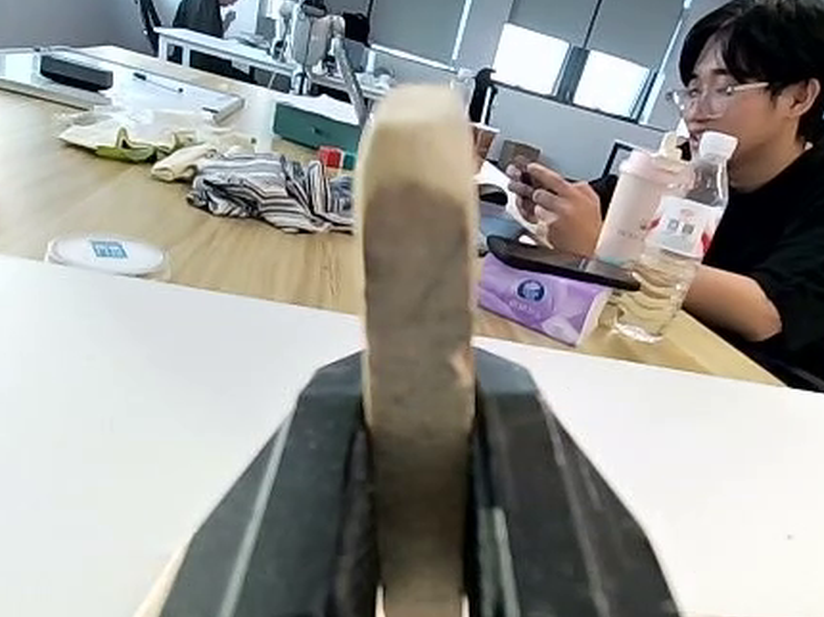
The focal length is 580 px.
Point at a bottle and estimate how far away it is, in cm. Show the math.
Pixel: (685, 225)
Endpoints: (652, 225), (707, 248)
Span in the image = √((707 − 652)² + (248 − 225)²) = 60 px
Real span ≈ 6.1 cm
Distance = focal length × real span ÷ span in the image = 580 × 6.1 ÷ 60 = 59.0 cm
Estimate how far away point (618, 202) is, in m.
0.69
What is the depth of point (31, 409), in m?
0.29
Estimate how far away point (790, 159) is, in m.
0.93
